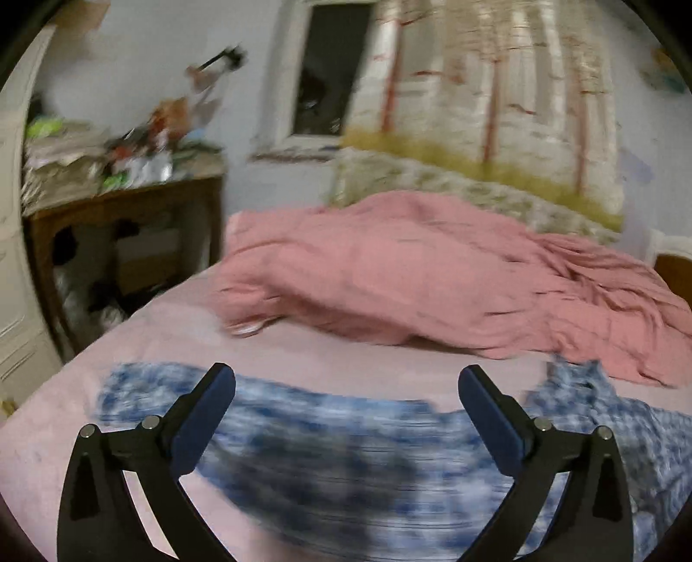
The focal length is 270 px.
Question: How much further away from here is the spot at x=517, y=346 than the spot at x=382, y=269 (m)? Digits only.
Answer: 0.057

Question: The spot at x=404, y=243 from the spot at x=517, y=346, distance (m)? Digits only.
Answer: 0.303

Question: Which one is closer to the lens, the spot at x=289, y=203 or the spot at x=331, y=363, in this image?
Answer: spot at x=331, y=363

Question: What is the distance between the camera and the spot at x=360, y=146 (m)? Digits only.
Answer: 0.866

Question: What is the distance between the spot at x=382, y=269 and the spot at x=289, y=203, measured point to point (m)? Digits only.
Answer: 0.871

